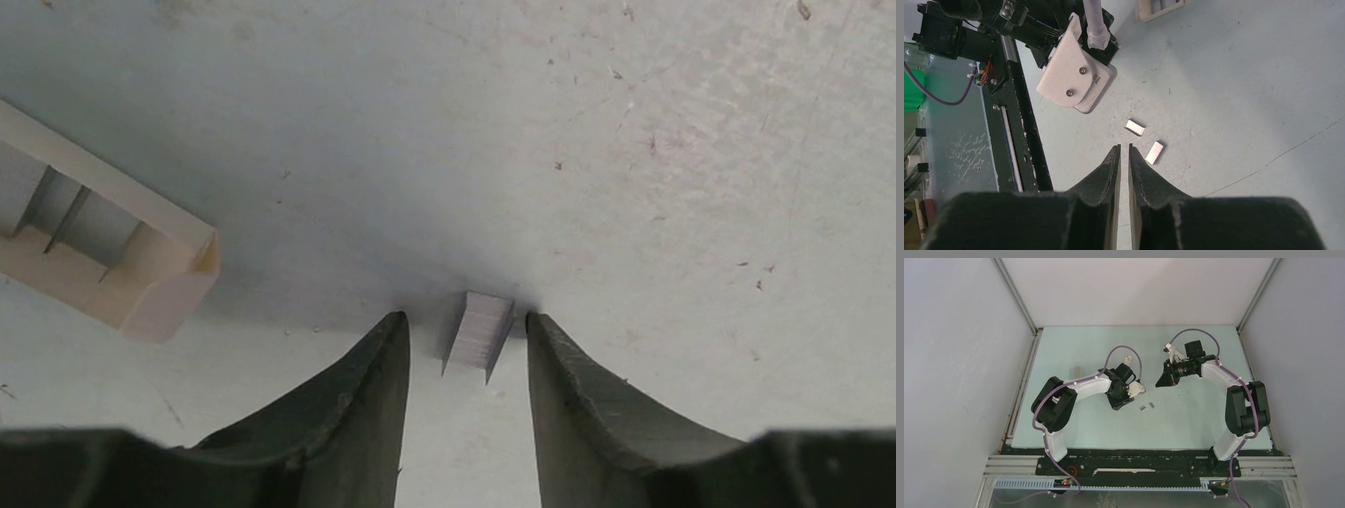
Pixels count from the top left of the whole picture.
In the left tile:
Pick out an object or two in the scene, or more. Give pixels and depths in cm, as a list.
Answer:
- beige open box [48, 230]: 13.7 cm

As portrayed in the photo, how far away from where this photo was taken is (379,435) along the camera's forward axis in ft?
0.325

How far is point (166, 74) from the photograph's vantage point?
0.115m

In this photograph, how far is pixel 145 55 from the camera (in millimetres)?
113

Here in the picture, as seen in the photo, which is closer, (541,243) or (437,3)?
(437,3)

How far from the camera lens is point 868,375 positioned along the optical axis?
157 millimetres

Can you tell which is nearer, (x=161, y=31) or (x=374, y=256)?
(x=161, y=31)

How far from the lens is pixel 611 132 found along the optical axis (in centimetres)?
11.8

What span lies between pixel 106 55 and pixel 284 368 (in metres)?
0.089

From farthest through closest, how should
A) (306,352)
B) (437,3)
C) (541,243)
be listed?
(306,352), (541,243), (437,3)

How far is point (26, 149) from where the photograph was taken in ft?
0.369

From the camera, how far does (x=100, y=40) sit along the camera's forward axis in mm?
112

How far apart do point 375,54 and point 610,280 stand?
0.249 ft

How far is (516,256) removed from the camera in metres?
0.138

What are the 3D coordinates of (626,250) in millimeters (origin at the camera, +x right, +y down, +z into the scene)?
(42, -1, 135)

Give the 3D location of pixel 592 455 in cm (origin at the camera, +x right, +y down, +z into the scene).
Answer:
(1.6, 2.2, 6.2)

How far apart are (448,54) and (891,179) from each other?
9.9 centimetres

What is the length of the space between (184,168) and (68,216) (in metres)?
0.030
